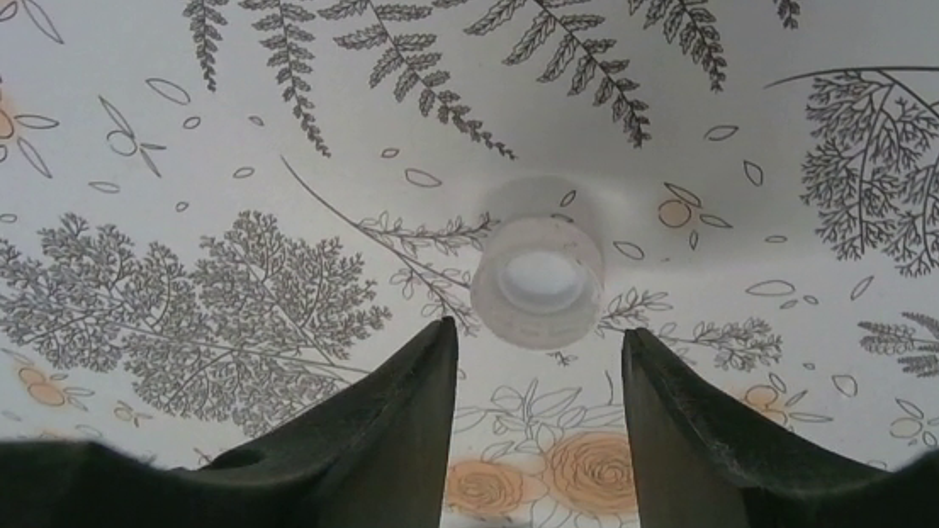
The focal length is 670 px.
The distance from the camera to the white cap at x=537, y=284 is 15.7 cm.
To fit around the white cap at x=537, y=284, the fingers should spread 3.0 cm.
